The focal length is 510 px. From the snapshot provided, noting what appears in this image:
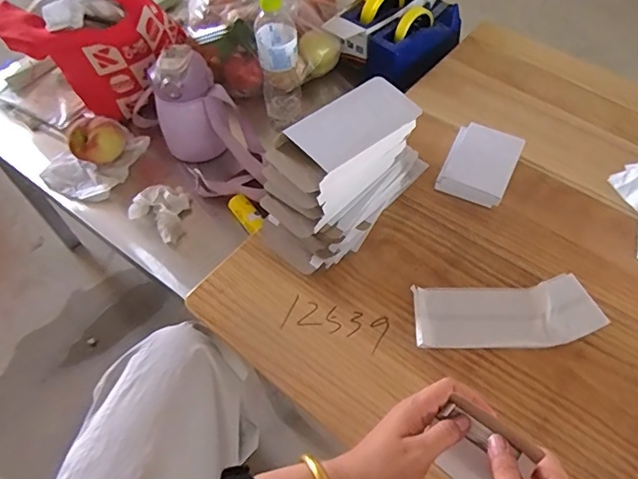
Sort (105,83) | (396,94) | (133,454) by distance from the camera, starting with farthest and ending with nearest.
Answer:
(105,83)
(396,94)
(133,454)

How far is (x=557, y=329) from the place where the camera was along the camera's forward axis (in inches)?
23.77

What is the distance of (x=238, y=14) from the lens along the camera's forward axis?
0.865m

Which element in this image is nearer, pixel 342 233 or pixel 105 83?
pixel 342 233

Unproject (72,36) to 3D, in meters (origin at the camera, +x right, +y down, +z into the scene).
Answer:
(-0.392, -0.326, 0.824)

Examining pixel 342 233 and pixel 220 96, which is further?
pixel 220 96

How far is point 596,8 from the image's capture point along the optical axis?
5.785ft

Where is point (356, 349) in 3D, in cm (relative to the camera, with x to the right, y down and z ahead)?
(4.7, 13.0, 61.5)

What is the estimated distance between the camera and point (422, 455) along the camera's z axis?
40.1 cm

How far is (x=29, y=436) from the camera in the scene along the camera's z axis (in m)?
1.163

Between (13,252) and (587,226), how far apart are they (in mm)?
1417

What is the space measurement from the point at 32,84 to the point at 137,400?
2.437 ft

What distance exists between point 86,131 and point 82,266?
25.27 inches

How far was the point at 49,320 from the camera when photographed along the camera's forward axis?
129.5 cm

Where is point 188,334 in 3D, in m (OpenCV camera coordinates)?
(-0.158, 0.115, 0.646)

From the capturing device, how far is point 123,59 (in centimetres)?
86.4

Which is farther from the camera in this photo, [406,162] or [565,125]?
[565,125]

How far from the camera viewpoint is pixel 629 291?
0.625m

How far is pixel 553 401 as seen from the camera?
22.09 inches

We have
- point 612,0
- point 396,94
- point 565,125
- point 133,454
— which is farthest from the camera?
point 612,0

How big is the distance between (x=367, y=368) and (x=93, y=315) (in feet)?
2.950

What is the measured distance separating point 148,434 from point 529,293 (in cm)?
46.4
